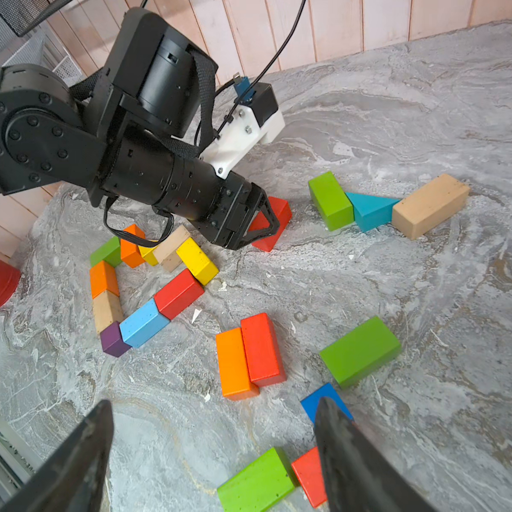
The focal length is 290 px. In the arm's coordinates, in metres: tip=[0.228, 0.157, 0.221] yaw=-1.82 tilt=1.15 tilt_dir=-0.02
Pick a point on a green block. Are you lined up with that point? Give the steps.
Green block: at (367, 347)
Going straight down, the gripper lands at: (322, 454)
Error right in the picture ~ 0.055 m
Error up in the picture ~ 0.070 m
Picture right, in the arm's axes = (cos(yaw), sin(yaw)) = (cos(-1.82), sin(-1.82)) = (-0.247, -0.969)
Picture up, in the arm's axes = (-sin(yaw), cos(yaw)) = (0.969, -0.247)
Move = error right * picture right + error up * picture up = 0.055 * (-0.247, -0.969) + 0.070 * (0.969, -0.247) = (0.054, -0.071) m
Target = tip + move = (0.228, 0.157) + (0.054, -0.071) = (0.282, 0.086) m
Length of the move = sqrt(0.054**2 + (-0.071)**2) = 0.089 m
Lined up (within 0.02 m)? 0.089 >= 0.02, so no
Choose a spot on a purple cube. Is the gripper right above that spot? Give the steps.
Purple cube: at (114, 347)
Going straight down, the gripper lands at: (322, 454)
Error right in the picture ~ -0.235 m
Error up in the picture ~ 0.109 m
Picture right, in the arm's axes = (cos(yaw), sin(yaw)) = (cos(-1.82), sin(-1.82)) = (-0.247, -0.969)
Picture up, in the arm's axes = (-sin(yaw), cos(yaw)) = (0.969, -0.247)
Move = error right * picture right + error up * picture up = -0.235 * (-0.247, -0.969) + 0.109 * (0.969, -0.247) = (0.164, 0.201) m
Target = tip + move = (0.228, 0.157) + (0.164, 0.201) = (0.392, 0.358) m
Length of the move = sqrt(0.164**2 + 0.201**2) = 0.259 m
Lined up (within 0.02 m)? 0.259 >= 0.02, so no
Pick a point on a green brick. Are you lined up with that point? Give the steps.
Green brick: at (330, 199)
Going straight down, the gripper lands at: (322, 454)
Error right in the picture ~ 0.061 m
Error up in the picture ~ 0.228 m
Picture right, in the arm's axes = (cos(yaw), sin(yaw)) = (cos(-1.82), sin(-1.82)) = (-0.247, -0.969)
Picture up, in the arm's axes = (-sin(yaw), cos(yaw)) = (0.969, -0.247)
Move = error right * picture right + error up * picture up = 0.061 * (-0.247, -0.969) + 0.228 * (0.969, -0.247) = (0.206, -0.115) m
Target = tip + move = (0.228, 0.157) + (0.206, -0.115) = (0.434, 0.042) m
Length of the move = sqrt(0.206**2 + (-0.115)**2) = 0.236 m
Lined up (within 0.02 m)? 0.236 >= 0.02, so no
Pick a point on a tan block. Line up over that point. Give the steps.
Tan block: at (435, 201)
Going straight down, the gripper lands at: (322, 454)
Error right in the picture ~ 0.151 m
Error up in the picture ~ 0.189 m
Picture right, in the arm's axes = (cos(yaw), sin(yaw)) = (cos(-1.82), sin(-1.82)) = (-0.247, -0.969)
Picture up, in the arm's axes = (-sin(yaw), cos(yaw)) = (0.969, -0.247)
Move = error right * picture right + error up * picture up = 0.151 * (-0.247, -0.969) + 0.189 * (0.969, -0.247) = (0.146, -0.193) m
Target = tip + move = (0.228, 0.157) + (0.146, -0.193) = (0.374, -0.036) m
Length of the move = sqrt(0.146**2 + (-0.193)**2) = 0.242 m
Lined up before the move (within 0.02 m)? 0.242 >= 0.02, so no
